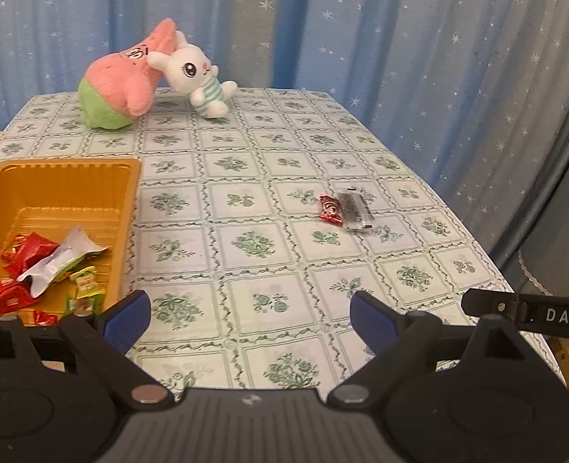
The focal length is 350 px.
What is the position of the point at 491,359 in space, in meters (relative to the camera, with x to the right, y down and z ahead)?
(0.050, 0.031, 0.067)

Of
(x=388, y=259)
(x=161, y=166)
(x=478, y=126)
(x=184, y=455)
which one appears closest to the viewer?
(x=184, y=455)

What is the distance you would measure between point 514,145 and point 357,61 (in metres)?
0.710

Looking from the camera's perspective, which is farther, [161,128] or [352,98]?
[352,98]

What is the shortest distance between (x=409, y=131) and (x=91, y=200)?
37.58 inches

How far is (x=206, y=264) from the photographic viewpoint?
0.397 meters

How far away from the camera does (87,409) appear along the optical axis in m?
0.050

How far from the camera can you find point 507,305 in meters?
0.187

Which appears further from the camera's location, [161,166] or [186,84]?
[186,84]

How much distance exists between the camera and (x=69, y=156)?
0.491 m

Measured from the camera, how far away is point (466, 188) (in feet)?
4.165

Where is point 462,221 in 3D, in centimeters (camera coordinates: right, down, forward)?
(77.4, -3.5, 135.4)

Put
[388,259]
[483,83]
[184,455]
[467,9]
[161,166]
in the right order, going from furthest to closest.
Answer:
[483,83] → [467,9] → [161,166] → [388,259] → [184,455]

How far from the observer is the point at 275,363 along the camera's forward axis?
0.322 meters

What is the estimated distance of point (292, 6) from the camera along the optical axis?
78.7 cm

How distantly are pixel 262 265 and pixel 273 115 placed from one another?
431 millimetres

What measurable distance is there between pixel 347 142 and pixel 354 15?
41.1cm

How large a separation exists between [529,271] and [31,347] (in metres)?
1.484

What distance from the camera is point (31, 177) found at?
0.372m

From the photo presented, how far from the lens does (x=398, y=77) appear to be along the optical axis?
92.8cm

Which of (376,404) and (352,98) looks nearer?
(376,404)

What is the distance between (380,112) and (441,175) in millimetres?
400

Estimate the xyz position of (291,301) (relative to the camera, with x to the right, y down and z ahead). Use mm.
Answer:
(9, 78, 379)
